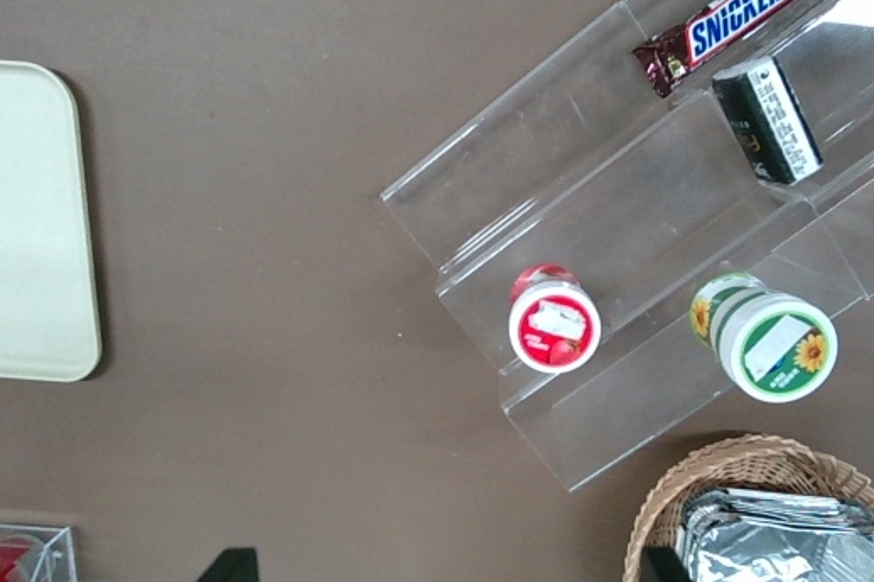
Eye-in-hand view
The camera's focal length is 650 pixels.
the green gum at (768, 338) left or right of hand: right
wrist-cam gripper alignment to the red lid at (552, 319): right by 43 millimeters, up by 28 millimeters
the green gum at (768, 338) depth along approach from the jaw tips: 176 millimeters
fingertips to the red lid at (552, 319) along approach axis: 238 millimeters
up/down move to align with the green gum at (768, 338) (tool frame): up by 26 millimeters
